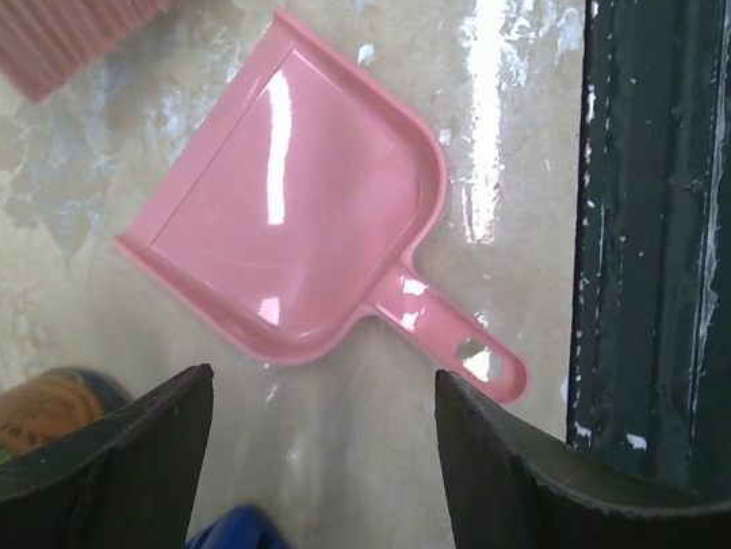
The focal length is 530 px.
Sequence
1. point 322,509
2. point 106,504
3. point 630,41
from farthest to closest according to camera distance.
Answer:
point 322,509 → point 630,41 → point 106,504

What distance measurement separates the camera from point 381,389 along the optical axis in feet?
0.927

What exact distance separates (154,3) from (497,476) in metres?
0.233

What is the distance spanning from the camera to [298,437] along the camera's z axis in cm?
28.6

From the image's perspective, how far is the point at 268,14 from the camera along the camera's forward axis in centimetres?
26.6

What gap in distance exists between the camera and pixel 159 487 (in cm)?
10.3

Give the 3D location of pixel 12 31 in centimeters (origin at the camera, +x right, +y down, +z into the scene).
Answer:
(-13.1, -9.0, 19.4)

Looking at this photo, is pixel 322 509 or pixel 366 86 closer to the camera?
pixel 366 86

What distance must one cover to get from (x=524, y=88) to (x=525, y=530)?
240 mm

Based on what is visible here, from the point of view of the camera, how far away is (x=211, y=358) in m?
0.282

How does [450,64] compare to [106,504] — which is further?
[450,64]

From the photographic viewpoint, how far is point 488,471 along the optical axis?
0.092m

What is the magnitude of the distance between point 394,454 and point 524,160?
17.0 cm

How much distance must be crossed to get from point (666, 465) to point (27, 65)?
354 millimetres

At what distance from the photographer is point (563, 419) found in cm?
28.3

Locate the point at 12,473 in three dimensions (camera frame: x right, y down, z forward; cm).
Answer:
(-5.2, 2.9, 7.4)

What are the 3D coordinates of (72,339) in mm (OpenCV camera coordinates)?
(-161, 36, 282)

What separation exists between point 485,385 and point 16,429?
201 mm

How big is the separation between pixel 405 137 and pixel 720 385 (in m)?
0.206

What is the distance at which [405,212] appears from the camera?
0.899 feet

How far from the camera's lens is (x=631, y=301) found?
10.75 inches

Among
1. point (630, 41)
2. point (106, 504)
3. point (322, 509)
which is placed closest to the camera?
point (106, 504)

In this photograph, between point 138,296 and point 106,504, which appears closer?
point 106,504
